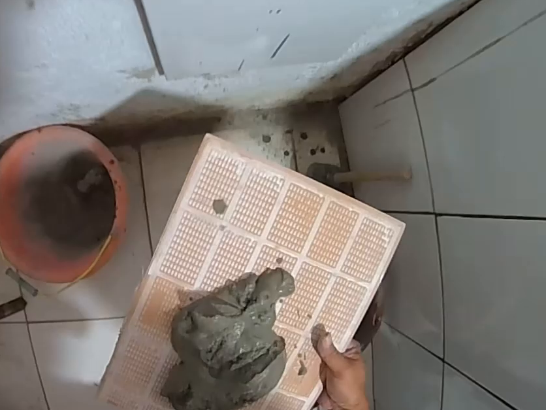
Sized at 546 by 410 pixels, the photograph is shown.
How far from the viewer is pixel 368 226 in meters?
0.447

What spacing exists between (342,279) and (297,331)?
7.8 centimetres

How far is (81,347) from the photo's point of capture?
86.6 centimetres

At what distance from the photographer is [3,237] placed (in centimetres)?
66.5

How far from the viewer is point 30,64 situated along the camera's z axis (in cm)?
38.3

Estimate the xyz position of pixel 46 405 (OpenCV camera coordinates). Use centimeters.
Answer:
(-57.3, 54.3, 84.7)

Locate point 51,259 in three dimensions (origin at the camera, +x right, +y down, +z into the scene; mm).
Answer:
(-473, 122, 775)

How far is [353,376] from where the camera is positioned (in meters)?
0.433

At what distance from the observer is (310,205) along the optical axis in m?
0.438

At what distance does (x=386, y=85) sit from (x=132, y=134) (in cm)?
54.0

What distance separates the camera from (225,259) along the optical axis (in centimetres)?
43.2

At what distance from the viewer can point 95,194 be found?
33.02 inches

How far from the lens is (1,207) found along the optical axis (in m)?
0.668

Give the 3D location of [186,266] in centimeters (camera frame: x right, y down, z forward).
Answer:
(-9.3, 6.7, 42.7)
